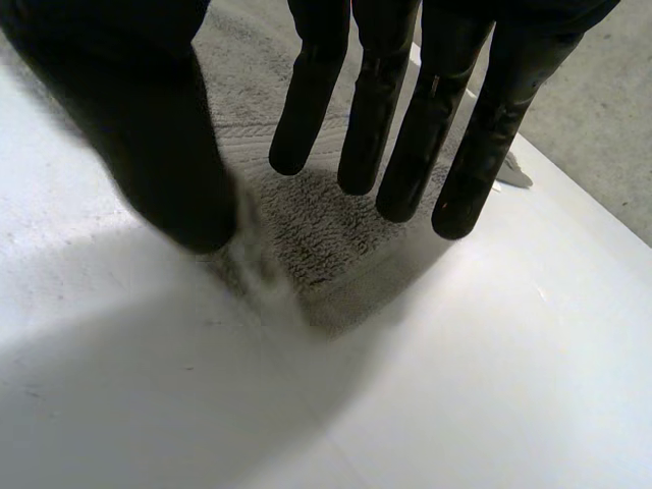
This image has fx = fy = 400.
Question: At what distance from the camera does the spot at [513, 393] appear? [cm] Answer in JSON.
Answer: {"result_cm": 16.3}

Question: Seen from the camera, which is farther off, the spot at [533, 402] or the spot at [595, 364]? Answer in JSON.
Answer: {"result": "spot at [595, 364]"}

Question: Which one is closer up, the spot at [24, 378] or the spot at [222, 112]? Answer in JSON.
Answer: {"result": "spot at [24, 378]"}

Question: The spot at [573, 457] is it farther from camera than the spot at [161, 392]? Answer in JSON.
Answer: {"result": true}

